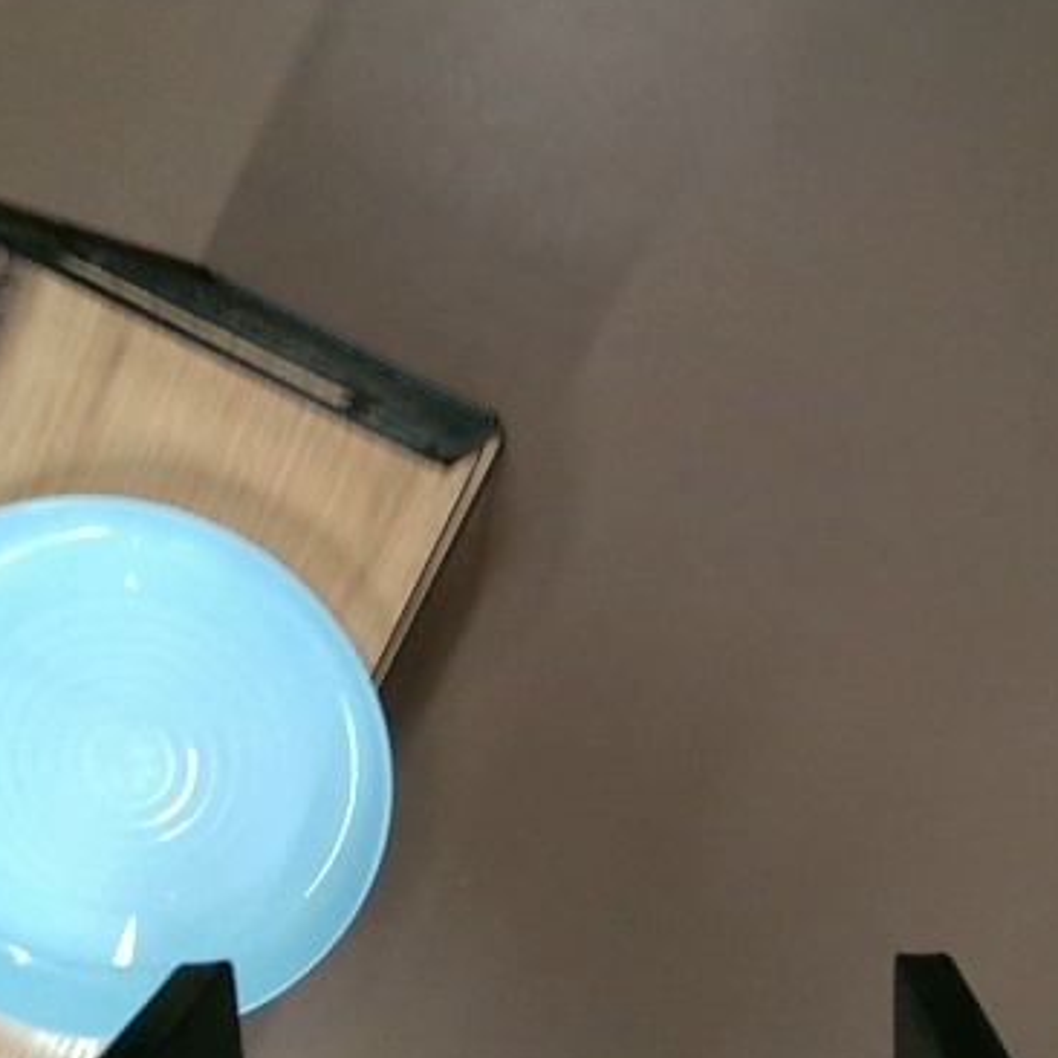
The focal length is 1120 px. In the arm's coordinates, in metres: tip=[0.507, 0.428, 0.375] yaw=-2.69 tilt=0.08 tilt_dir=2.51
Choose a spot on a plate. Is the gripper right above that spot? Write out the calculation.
Plate: at (99, 761)
Spot straight below the gripper: (581, 546)
Offset right in the image ≈ -0.159 m
Offset up in the image ≈ -0.039 m
Image right, in the arm's axes = (cos(yaw), sin(yaw)) = (cos(-2.69), sin(-2.69)) = (-0.900, -0.436)
Image up, in the arm's axes = (-sin(yaw), cos(yaw)) = (0.436, -0.900)
Move = offset right × image right + offset up × image up = -0.159 × (-0.900, -0.436) + (-0.039) × (0.436, -0.900) = (0.126, 0.104) m
Target = tip + move = (0.507, 0.428) + (0.126, 0.104) = (0.633, 0.532) m
Distance to move = √(0.126² + 0.104²) = 0.163 m
Lined up (within 0.02 m)? 0.163 ≥ 0.02, so no
